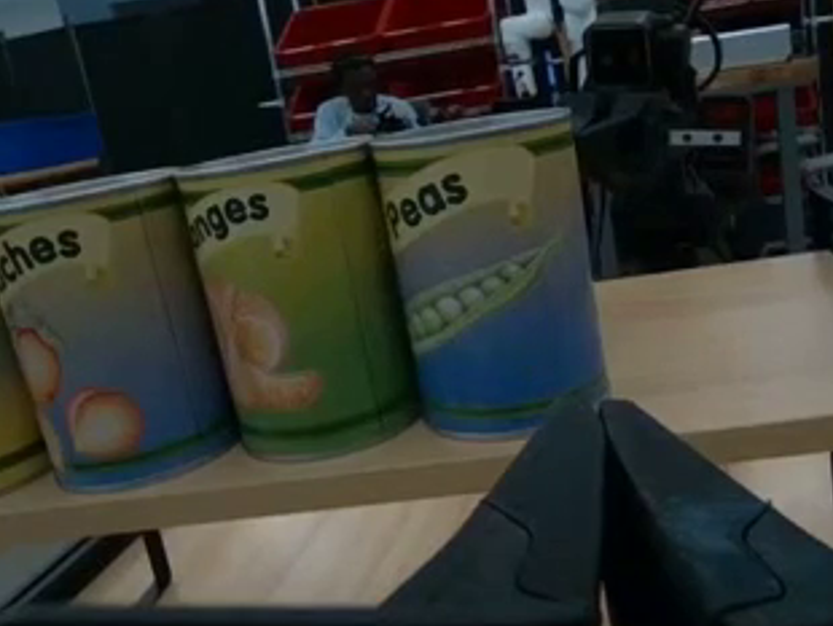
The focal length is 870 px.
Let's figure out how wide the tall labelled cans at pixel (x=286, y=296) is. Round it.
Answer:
From the image, the width of the tall labelled cans at pixel (x=286, y=296) is estimated at 6 centimeters.
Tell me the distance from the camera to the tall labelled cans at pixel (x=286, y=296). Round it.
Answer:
The tall labelled cans at pixel (x=286, y=296) appear at a camera distance of 27 centimeters.
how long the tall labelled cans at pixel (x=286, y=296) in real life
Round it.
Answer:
Physically, the tall labelled cans at pixel (x=286, y=296) are about 10 centimeters in length.
